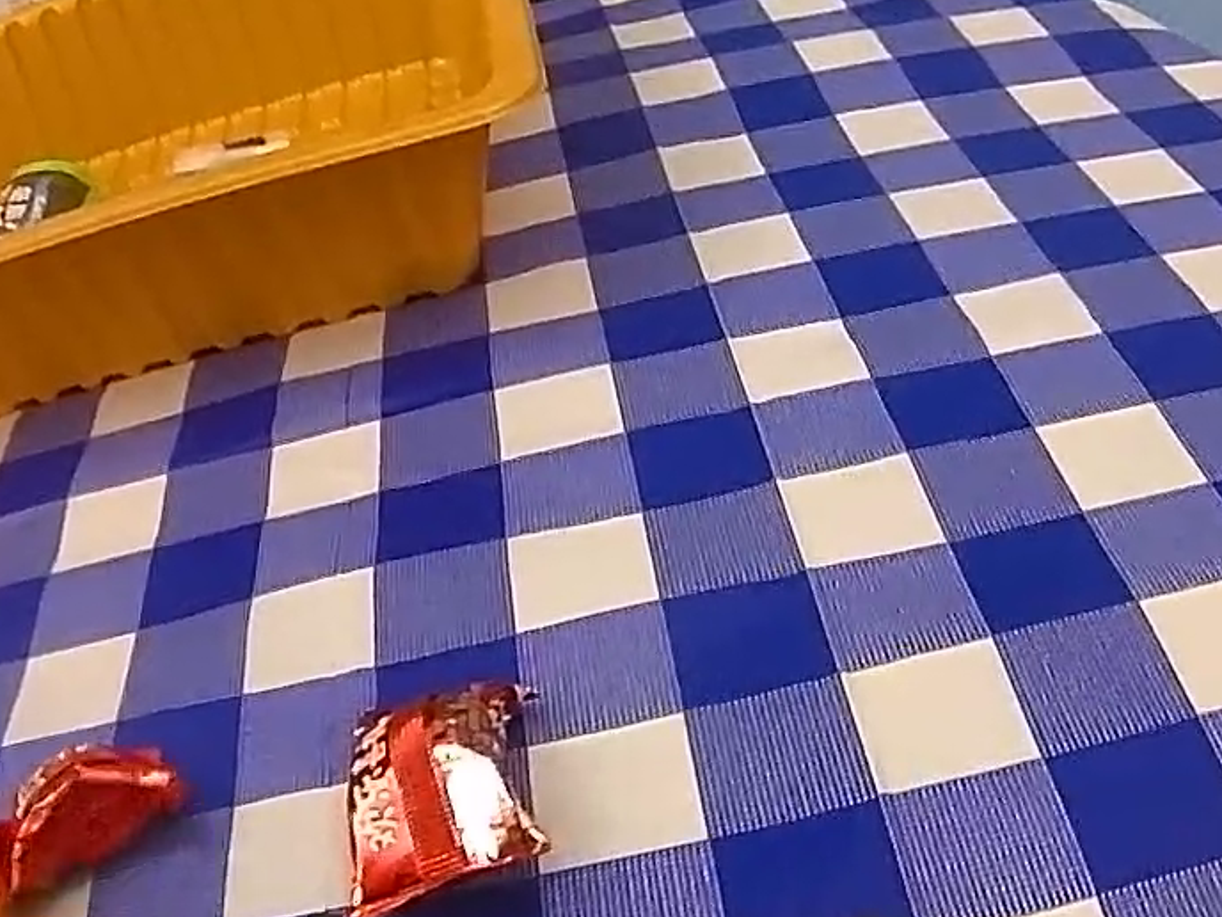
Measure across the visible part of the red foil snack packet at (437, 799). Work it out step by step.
True size ~ 2.8 cm
Endpoints: (348, 815), (514, 786)
Size in the image = sqrt((514 - 348)**2 + (815 - 786)**2) = 169 px
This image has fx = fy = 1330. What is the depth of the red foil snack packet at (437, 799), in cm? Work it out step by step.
Depth = focal length * true size / size in the image = 1330 * 2.8 / 169 = 22.0 cm
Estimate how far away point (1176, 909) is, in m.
0.183
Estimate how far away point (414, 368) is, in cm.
32.7
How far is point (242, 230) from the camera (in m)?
0.313
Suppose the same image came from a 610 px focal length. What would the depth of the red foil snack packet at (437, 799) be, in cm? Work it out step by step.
Depth = focal length * true size / size in the image = 610 * 2.8 / 169 = 10.1 cm
